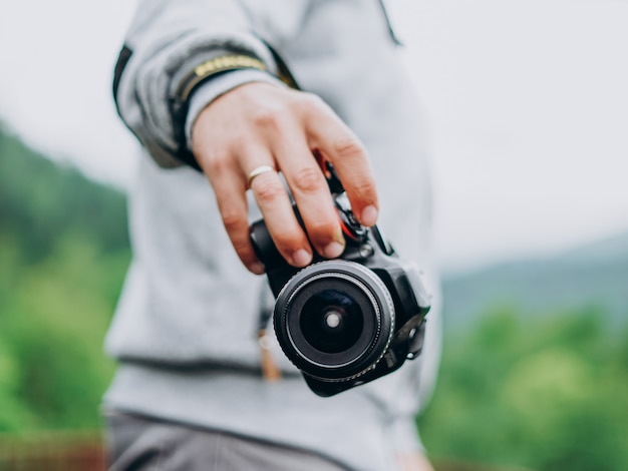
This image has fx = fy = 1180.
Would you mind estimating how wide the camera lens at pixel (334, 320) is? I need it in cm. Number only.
6.6
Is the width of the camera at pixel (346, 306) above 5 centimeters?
yes
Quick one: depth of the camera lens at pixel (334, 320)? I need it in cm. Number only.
64.9
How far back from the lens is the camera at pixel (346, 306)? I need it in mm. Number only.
654
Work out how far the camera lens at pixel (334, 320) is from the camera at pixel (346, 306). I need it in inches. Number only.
0.4
